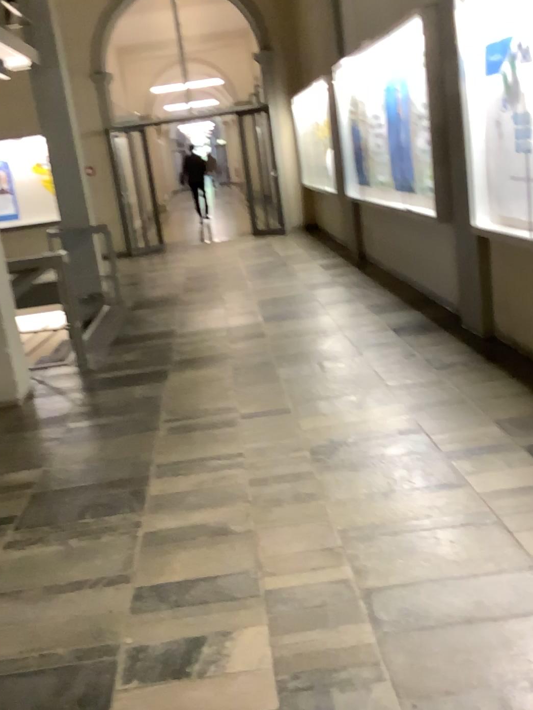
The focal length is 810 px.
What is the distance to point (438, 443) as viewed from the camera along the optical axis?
3771 mm

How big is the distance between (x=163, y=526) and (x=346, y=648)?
3.79ft

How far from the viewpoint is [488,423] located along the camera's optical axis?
3937 millimetres

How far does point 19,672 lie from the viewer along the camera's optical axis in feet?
7.85

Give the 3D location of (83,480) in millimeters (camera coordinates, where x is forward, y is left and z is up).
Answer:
(3859, 879, -607)

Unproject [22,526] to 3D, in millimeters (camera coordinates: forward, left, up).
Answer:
(3427, 1045, -737)

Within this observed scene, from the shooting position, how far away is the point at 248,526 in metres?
3.18

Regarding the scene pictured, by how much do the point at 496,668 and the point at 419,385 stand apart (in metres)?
2.59

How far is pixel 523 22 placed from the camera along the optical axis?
412 centimetres

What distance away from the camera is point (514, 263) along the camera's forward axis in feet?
15.5

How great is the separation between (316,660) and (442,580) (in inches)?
21.9

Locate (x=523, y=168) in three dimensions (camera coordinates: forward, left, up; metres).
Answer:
(4.36, -1.35, 0.99)

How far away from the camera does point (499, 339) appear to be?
5.02 meters

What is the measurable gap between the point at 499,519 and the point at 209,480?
1.31 metres

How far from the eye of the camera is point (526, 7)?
406cm

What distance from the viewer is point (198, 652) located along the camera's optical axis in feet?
7.82
